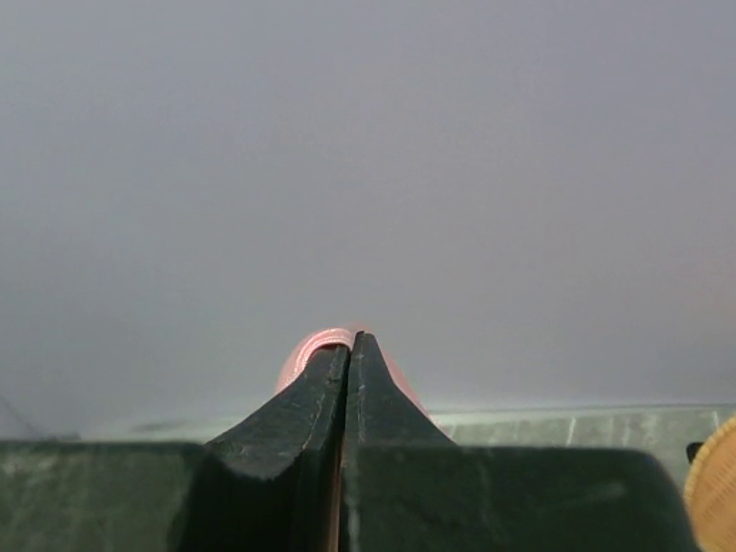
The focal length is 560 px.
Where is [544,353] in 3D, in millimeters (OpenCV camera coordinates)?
(208, 91, 660)

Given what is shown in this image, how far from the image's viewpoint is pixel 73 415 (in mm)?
878

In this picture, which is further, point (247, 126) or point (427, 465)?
point (247, 126)

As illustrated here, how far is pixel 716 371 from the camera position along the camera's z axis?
643mm

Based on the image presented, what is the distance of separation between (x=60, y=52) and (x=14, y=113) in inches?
3.56

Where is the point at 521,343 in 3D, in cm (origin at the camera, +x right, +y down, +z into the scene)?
(17.9, 7.8, 65.3)

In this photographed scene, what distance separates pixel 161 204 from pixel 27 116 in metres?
0.145

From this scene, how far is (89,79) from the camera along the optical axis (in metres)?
0.500

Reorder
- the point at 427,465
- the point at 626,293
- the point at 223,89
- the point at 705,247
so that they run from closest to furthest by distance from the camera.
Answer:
the point at 427,465 → the point at 223,89 → the point at 705,247 → the point at 626,293

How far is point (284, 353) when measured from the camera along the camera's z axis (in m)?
0.716

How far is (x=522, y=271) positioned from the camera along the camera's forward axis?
22.91 inches

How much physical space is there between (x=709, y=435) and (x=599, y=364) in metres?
0.148

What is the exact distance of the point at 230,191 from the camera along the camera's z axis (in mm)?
559

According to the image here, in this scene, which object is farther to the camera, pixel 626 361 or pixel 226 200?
pixel 626 361

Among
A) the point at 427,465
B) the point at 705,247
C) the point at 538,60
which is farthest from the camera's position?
the point at 705,247

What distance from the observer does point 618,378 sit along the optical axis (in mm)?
673

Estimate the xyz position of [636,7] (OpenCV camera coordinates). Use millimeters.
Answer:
(197, -197, 407)

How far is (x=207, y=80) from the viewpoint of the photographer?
1.598 feet

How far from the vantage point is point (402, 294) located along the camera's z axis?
623mm

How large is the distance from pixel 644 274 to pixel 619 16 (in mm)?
261

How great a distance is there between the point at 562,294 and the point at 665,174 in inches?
6.35

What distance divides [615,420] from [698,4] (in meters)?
0.477

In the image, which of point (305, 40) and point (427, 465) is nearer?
point (427, 465)
